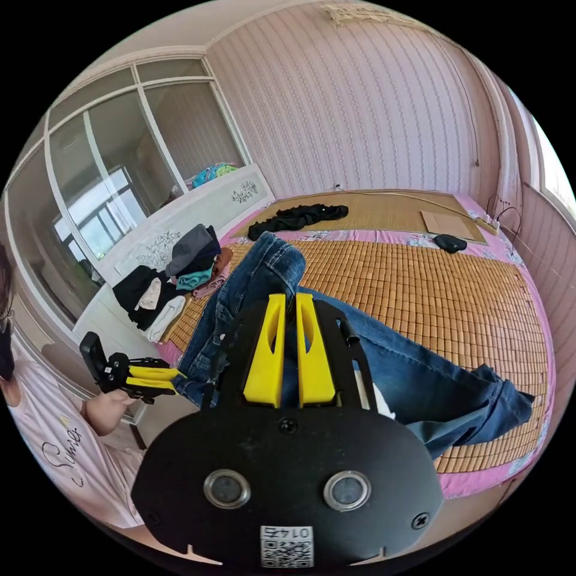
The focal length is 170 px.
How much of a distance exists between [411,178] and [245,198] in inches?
67.61

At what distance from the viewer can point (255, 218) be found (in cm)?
158.1

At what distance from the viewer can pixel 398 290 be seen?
0.535m

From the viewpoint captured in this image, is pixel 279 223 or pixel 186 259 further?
pixel 279 223

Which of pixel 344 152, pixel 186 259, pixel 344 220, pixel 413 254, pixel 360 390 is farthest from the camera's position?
pixel 344 152

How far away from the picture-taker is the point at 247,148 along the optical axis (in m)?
1.554

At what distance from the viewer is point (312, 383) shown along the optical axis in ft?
0.204

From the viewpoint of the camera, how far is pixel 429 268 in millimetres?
543

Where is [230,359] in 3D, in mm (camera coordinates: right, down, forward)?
(-26, 30, 70)

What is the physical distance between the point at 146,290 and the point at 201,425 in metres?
0.986

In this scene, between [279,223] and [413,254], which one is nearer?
[413,254]

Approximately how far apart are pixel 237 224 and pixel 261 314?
5.660 feet

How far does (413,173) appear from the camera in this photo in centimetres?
106.5

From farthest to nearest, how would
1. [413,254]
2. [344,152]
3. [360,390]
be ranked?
[344,152] > [413,254] > [360,390]

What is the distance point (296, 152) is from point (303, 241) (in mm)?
1281

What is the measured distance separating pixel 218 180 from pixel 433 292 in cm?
186.3

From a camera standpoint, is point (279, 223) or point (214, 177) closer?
point (279, 223)

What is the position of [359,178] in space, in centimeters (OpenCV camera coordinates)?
(71.4, -116.7, 138.1)

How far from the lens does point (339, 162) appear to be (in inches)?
53.02

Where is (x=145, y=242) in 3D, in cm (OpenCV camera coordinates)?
(-106.8, -38.1, 94.8)

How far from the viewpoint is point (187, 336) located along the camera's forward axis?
717 mm

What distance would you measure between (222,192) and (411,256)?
5.421 feet

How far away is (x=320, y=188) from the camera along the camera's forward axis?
1.658 metres
